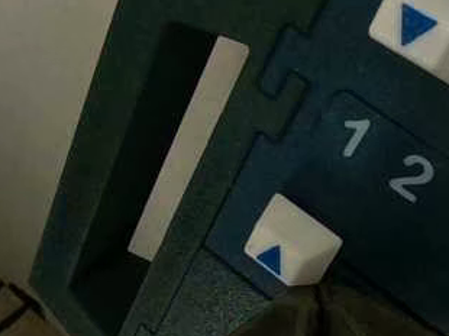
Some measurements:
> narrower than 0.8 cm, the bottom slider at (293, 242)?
no
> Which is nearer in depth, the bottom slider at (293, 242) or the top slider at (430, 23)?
top slider
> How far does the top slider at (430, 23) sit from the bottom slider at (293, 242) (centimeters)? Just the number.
5.8
